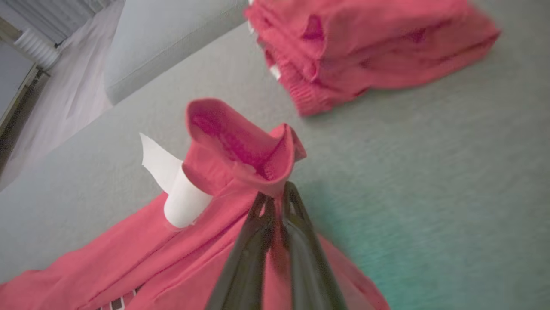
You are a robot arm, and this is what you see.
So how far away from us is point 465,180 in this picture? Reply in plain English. Point 465,180 sits about 12 centimetres away.
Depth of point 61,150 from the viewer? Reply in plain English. The depth is 35 centimetres.
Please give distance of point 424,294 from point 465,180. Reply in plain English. approx 7 centimetres
